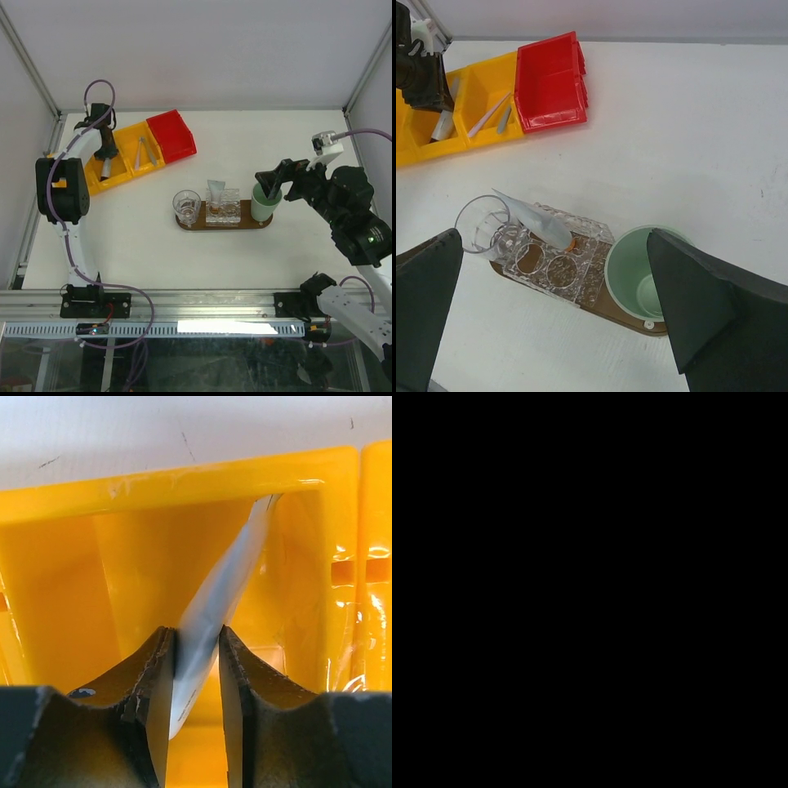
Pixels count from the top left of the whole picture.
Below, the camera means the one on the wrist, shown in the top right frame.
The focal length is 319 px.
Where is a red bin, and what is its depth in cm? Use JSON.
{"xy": [550, 80], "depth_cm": 66.3}
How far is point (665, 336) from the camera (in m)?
0.39
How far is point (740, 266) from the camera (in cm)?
40.0
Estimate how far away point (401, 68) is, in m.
0.51
